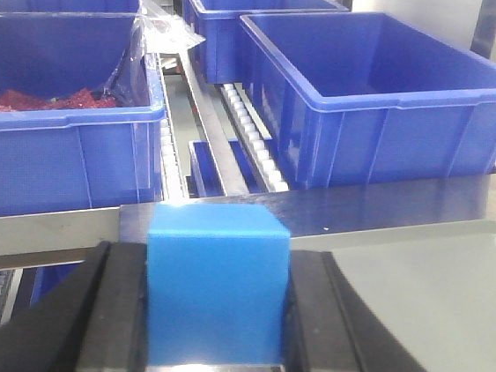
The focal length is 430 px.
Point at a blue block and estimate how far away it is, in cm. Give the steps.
Location: (216, 287)
Endpoints: (218, 204), (218, 364)
Size in the image = 364 − 204 = 160 px
Physical size ≈ 4.1 cm
Distance = focal length × physical size ÷ size in the image = 430 × 4.1 ÷ 160 = 11.0 cm
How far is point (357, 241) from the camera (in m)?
0.500
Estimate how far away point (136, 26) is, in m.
0.850
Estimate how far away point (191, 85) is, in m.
0.991
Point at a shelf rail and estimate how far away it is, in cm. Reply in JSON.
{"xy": [19, 233], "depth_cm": 59.9}
